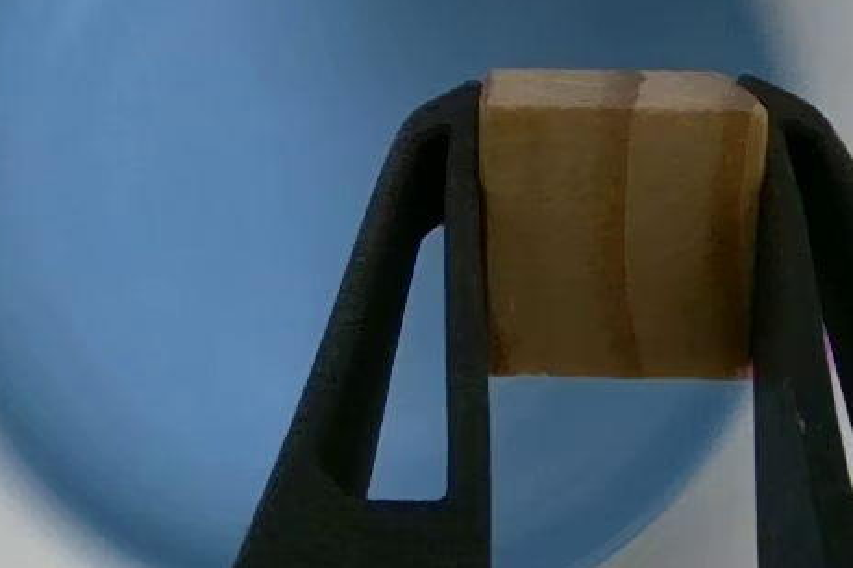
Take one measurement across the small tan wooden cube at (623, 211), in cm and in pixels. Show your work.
Physical span ≈ 3.0 cm
Opposite edges: (621, 378), (625, 73)
Span in pixels = √((625 − 621)² + (378 − 73)²) = 305 px
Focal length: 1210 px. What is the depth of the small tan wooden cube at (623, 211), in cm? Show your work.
Depth = focal length × physical span / span in pixels = 1210 × 3.0 / 305 = 11.9 cm
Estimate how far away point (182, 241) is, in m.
0.286
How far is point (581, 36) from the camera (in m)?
0.275
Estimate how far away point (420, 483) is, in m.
0.277
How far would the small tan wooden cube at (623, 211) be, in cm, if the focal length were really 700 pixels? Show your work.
Depth = focal length × physical span / span in pixels = 700 × 3.0 / 305 = 6.9 cm
